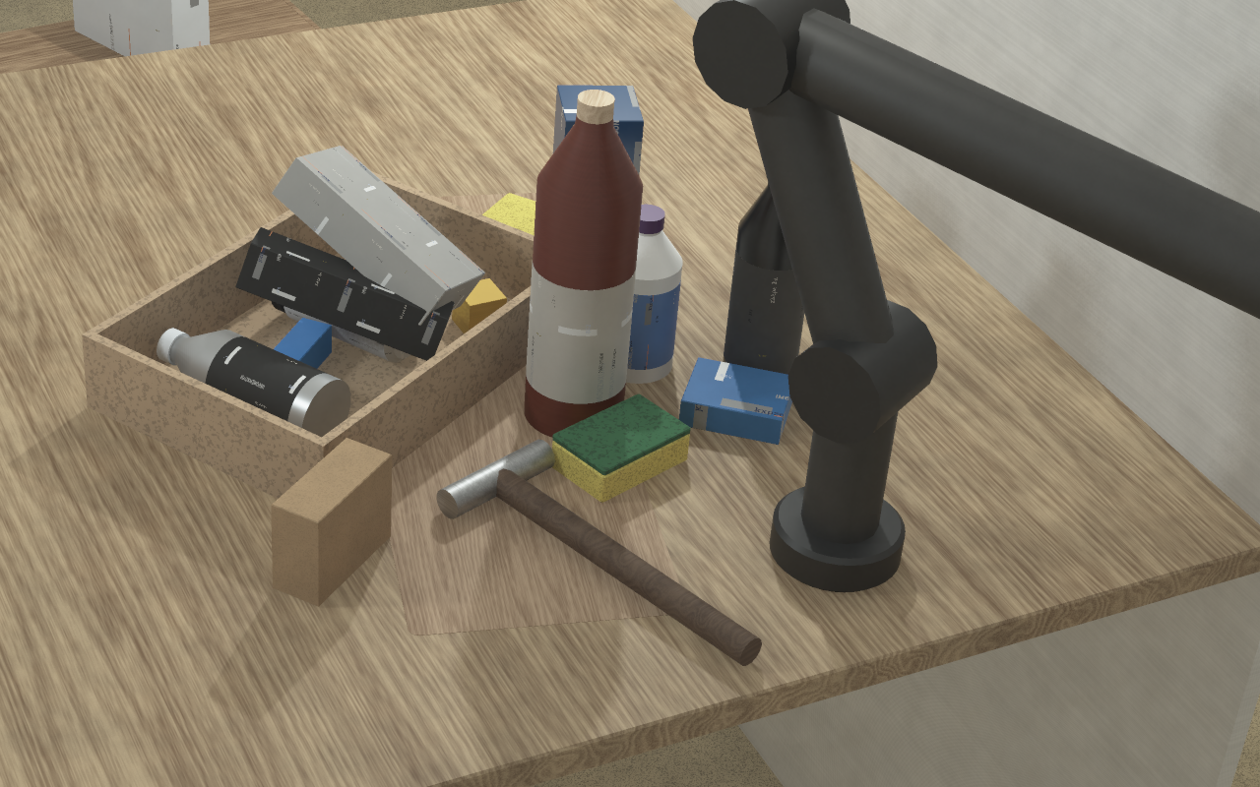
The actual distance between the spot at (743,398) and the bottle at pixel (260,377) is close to 0.4 metres.
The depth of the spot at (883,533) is 1.8 metres.
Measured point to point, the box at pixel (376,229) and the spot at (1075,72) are 0.6 metres apart.
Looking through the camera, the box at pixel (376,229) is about 1.9 metres away.
